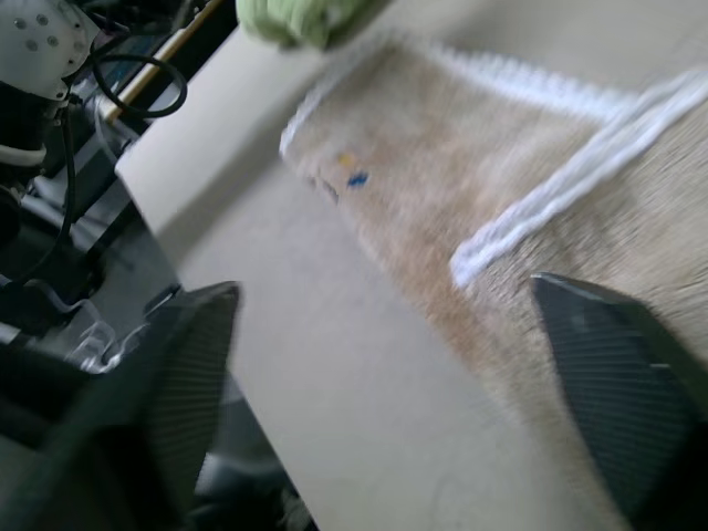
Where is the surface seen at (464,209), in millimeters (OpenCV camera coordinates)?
(47, -22, 177)

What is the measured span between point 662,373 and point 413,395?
0.103 metres

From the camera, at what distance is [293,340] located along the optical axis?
208 millimetres

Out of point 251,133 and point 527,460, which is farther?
point 251,133

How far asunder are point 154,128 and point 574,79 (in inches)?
20.92

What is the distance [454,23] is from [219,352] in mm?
257

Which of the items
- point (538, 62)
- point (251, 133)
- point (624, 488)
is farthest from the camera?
point (251, 133)

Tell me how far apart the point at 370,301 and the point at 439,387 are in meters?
0.052

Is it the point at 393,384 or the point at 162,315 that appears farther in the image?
the point at 393,384

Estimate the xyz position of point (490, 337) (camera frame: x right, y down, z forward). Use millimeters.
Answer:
(48, 25, 146)

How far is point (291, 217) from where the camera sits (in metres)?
0.260

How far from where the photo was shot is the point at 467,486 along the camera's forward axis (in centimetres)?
13.3

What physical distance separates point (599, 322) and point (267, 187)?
9.87 inches

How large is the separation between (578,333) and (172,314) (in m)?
0.075

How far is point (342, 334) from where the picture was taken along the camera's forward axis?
192mm

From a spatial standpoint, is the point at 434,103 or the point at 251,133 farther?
the point at 251,133

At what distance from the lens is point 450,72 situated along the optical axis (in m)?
0.238

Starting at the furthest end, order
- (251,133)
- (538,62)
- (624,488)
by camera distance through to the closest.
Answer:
1. (251,133)
2. (538,62)
3. (624,488)

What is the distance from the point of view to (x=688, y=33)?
164mm

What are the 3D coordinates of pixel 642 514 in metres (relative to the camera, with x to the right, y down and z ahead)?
(0.045, 0.039, 0.066)

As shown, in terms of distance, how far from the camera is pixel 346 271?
8.21 inches

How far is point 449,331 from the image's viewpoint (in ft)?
0.519

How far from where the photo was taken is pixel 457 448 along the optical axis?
140mm
